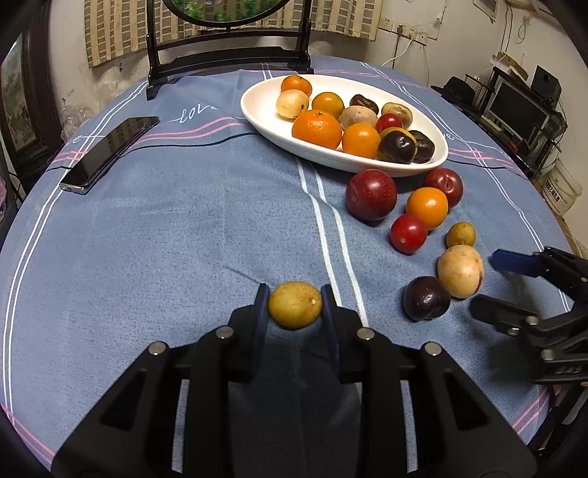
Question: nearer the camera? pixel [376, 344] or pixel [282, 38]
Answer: pixel [376, 344]

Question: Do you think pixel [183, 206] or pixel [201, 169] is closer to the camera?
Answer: pixel [183, 206]

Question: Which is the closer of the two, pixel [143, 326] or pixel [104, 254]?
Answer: pixel [143, 326]

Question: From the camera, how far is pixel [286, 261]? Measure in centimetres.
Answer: 13.9

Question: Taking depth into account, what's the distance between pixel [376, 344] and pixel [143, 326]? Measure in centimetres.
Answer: 12.3

